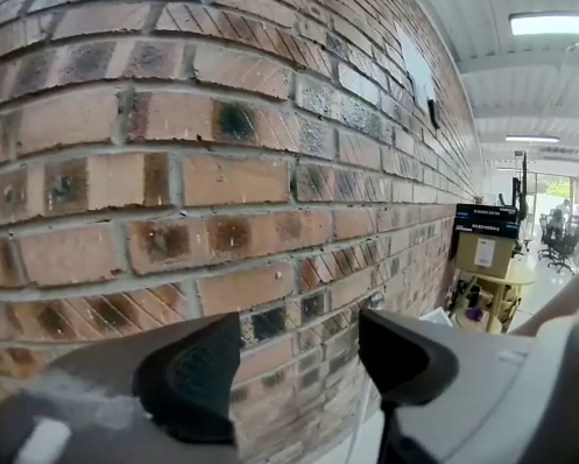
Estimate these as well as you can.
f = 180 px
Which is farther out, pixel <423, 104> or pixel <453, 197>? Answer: Pixel <453, 197>
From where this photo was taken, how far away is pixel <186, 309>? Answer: Roughly 0.159 meters
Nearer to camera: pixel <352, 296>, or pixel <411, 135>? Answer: Pixel <352, 296>
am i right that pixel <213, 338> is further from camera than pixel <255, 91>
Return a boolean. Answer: False
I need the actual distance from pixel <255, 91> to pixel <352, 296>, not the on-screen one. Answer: Roughly 0.342 meters
